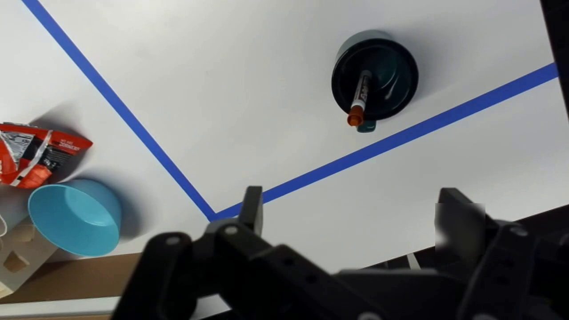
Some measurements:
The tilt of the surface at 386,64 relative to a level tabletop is 8°.
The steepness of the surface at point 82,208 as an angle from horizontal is 4°.
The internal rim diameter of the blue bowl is 0.166 meters.
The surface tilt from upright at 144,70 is 90°.
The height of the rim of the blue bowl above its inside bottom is 0.067 meters.
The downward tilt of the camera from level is 59°.
